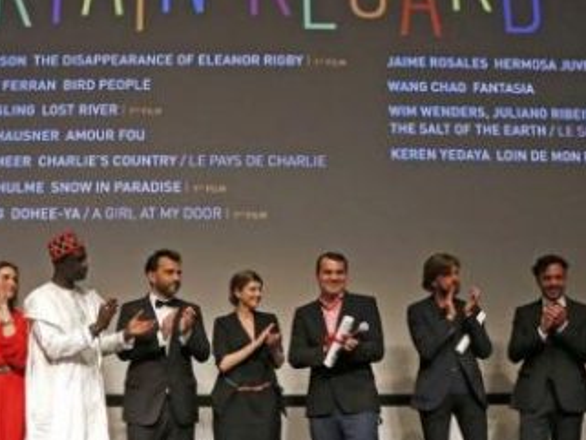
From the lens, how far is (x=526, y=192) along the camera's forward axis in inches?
200

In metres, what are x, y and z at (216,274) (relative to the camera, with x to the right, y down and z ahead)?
(-0.42, 0.30, 4.90)

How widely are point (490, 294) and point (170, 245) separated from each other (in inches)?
69.1

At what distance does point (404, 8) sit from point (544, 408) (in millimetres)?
2354

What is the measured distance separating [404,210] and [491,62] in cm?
100

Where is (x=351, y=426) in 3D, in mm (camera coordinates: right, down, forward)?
(267, 944, 4130)

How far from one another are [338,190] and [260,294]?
0.89m

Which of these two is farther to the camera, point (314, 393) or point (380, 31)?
point (380, 31)

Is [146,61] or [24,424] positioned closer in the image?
[24,424]

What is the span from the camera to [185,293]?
16.0 ft

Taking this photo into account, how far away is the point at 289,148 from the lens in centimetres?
504

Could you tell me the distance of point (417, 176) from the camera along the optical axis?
199 inches

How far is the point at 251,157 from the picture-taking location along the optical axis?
16.5ft

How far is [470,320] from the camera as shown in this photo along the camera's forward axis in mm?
4249

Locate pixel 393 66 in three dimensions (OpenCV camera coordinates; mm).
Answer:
(563, -861, 5165)

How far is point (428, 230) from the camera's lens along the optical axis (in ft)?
16.4

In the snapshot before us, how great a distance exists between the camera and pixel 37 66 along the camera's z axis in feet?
16.7

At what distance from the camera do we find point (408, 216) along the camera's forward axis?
5009 mm

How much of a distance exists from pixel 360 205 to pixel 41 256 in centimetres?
176

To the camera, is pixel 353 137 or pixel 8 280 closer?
pixel 8 280

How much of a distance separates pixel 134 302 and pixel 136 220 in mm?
692
